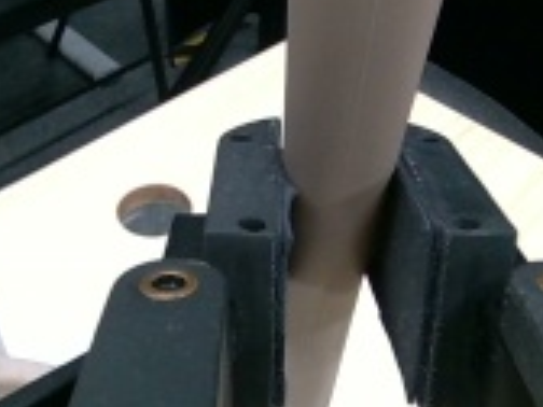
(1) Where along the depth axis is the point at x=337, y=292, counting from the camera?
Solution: about 0.107 m
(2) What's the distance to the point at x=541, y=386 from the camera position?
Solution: about 0.067 m
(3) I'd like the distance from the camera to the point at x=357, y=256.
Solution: about 0.103 m
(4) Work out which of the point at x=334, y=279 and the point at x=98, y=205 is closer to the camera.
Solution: the point at x=334, y=279
